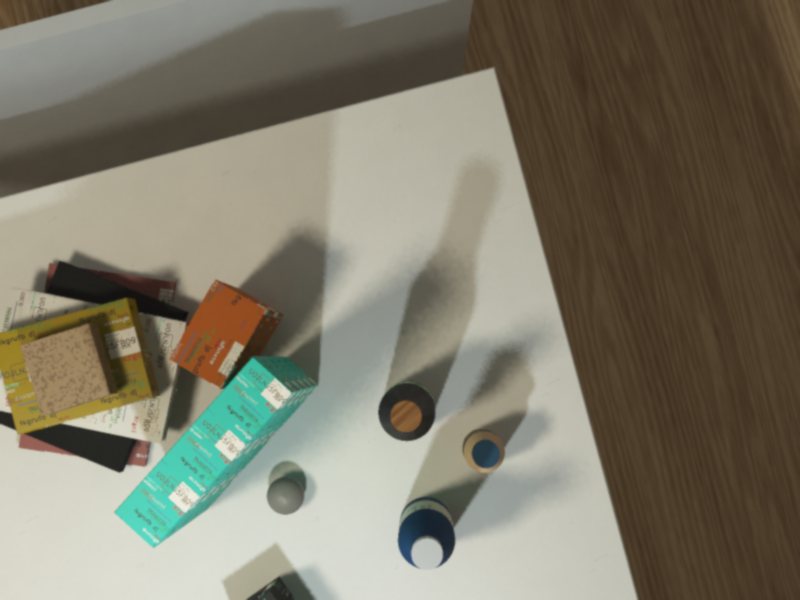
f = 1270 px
Identify whichever of the bottle at (407, 411) and the ball at (285, 495) lies farther from the camera. Tell me briefly.

The ball, I'd say.

The box at (225, 334): less than 0.96 m from camera?

No

Which one is closer to the lens, point (348, 279) or point (722, 171), in this image? Tell me briefly.

Point (348, 279), it seems.

Give me the depth of point (37, 295). Tell me briefly.

1.40 m or so.

From the camera's point of view, is point (753, 376) or point (224, 483) farther away? Tell me briefly.

Farther: point (753, 376)

Along the viewing direction, how far away is point (57, 292)? Tell me briefly.

Roughly 1.43 m.

